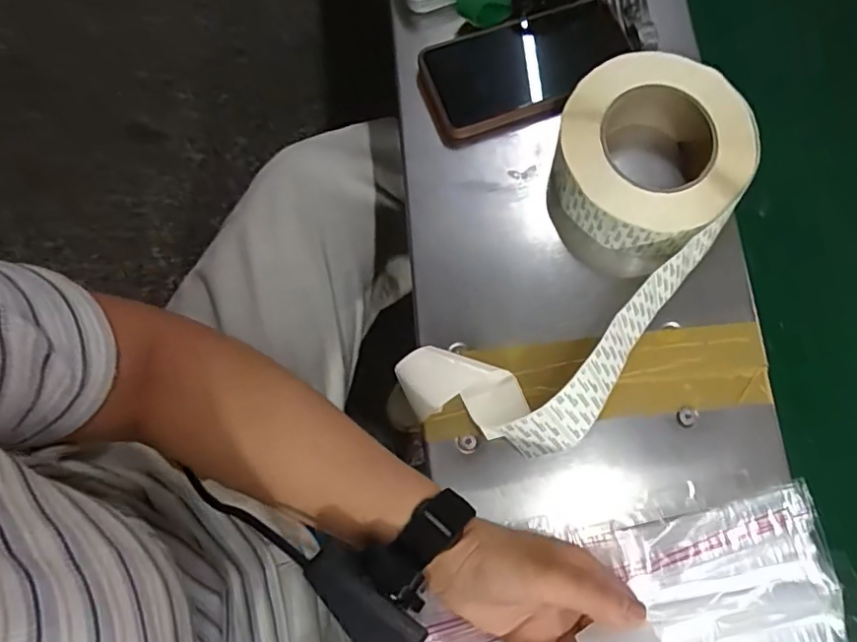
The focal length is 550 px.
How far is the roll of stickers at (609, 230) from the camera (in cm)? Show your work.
Edges: (714, 68), (481, 434)
True size ~ 29.6 cm
Size in the image = sqrt((714 - 481)**2 + (434 - 68)**2) = 434 px
Depth = focal length * true size / size in the image = 550 * 29.6 / 434 = 37.5 cm
